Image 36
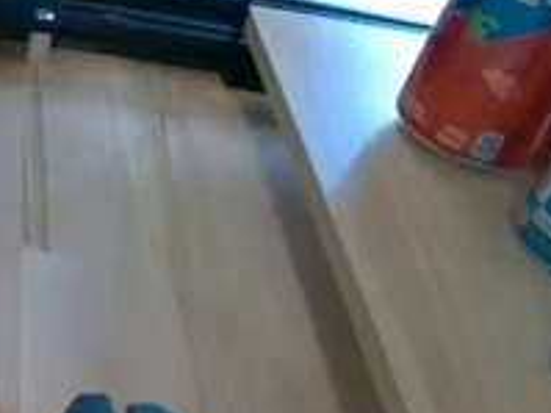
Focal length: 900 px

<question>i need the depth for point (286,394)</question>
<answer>Around 34.7 centimetres</answer>
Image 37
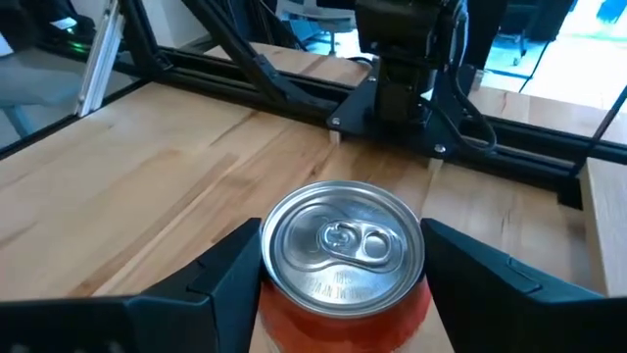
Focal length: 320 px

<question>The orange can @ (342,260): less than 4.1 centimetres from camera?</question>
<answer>No</answer>
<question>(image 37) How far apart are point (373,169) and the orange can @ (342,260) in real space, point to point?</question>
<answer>Around 22.7 centimetres</answer>
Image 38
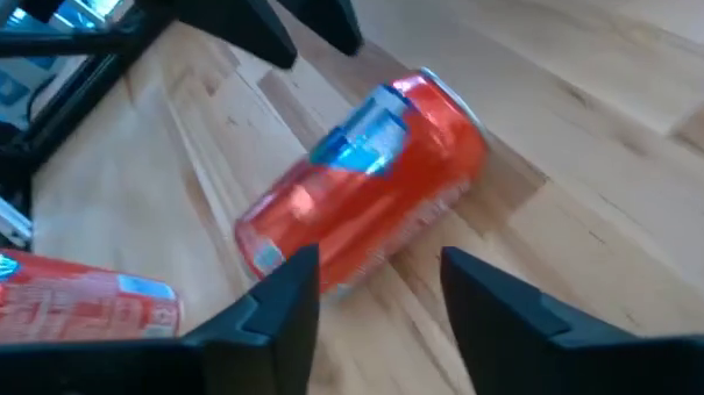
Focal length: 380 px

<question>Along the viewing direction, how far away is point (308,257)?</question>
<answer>Around 9.2 centimetres</answer>
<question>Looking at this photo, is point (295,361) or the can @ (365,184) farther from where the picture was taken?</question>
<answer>The can @ (365,184)</answer>
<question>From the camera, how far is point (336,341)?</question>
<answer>Around 20.4 centimetres</answer>
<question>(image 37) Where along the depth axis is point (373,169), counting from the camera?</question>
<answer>Around 31.3 centimetres</answer>
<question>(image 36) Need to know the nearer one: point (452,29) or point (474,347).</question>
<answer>Point (474,347)</answer>
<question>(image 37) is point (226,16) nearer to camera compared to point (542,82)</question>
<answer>Yes</answer>
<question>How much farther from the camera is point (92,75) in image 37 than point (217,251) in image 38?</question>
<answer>12.3 centimetres</answer>
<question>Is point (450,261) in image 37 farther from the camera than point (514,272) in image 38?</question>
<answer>No</answer>
